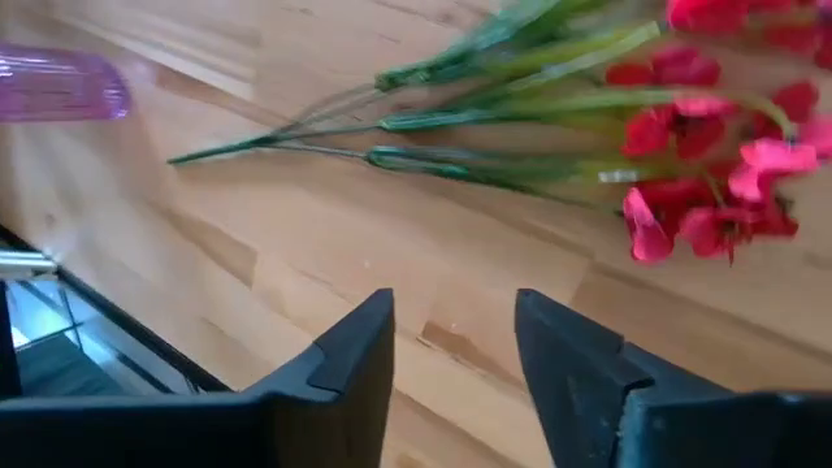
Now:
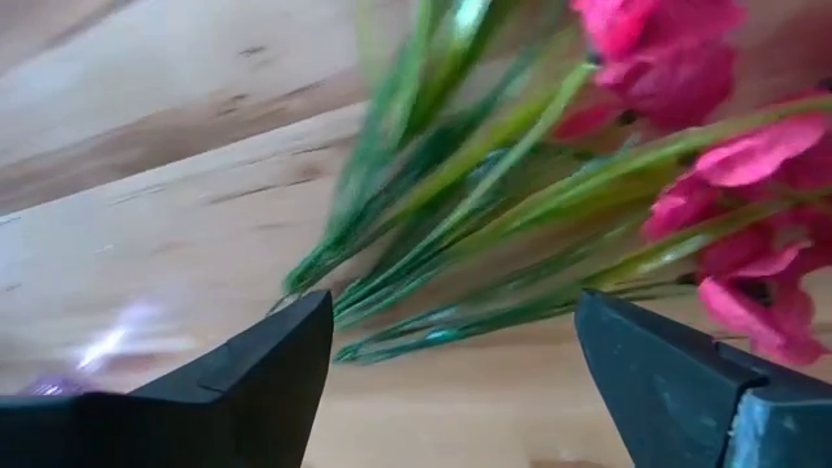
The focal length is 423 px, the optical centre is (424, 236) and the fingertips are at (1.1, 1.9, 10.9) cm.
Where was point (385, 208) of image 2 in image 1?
[471, 66]
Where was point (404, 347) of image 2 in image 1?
[421, 168]
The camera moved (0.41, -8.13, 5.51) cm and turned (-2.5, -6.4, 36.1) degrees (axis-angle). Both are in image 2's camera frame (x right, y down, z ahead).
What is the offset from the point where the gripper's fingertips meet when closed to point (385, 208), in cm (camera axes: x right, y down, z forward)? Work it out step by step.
Match in image 1: (471, 66)
Lens distortion: small
Without the rotation = (471, 66) rotated by (2.5, 6.4, -36.1) degrees = (399, 35)
Disparity in y = 35 - 208 = -173 px
Pixels from centre = 35 - 236 = -201 px
Depth = (focal length * move down - pixels from centre * move ahead) / disparity = (423 * (-8.13) - (-201) * 5.51) / (-173) = (-3438.99 - (-1107.51)) / (-173) = -2331.48 / (-173) = 13.5 cm
Right of the camera = (x - centre x) * depth / focal length = (385 - 424) * 13.5 / 423 = -1.2 cm
Down from the camera = (y - centre y) * depth / focal length = (208 - 236) * 13.5 / 423 = -0.9 cm
From the fingertips = (right, down, depth) - fingertips = (-1.2, -0.9, 13.5) - (1.1, 1.9, 10.9) = (-2.3, -2.8, 2.6) cm
Would closing now pinch that exact spot? no
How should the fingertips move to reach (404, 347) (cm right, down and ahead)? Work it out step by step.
Match in image 1: (421, 168)
Lens distortion: small
Without the rotation = (421, 168) rotated by (2.5, 6.4, -36.1) degrees = (420, 151)
Disparity in y = 151 - 347 = -196 px
Pixels from centre = 151 - 236 = -85 px
Depth = (focal length * move down - pixels from centre * move ahead) / disparity = (423 * (-8.13) - (-85) * 5.51) / (-196) = (-3438.99 - (-468.35)) / (-196) = -2970.64 / (-196) = 15.2 cm
Right of the camera = (x - centre x) * depth / focal length = (404 - 424) * 15.2 / 423 = -0.7 cm
Down from the camera = (y - centre y) * depth / focal length = (347 - 236) * 15.2 / 423 = 4.0 cm
From the fingertips = (right, down, depth) - fingertips = (-0.7, 4.0, 15.2) - (1.1, 1.9, 10.9) = (-1.8, 2.1, 4.3) cm
Would closing now pinch that exact spot? no
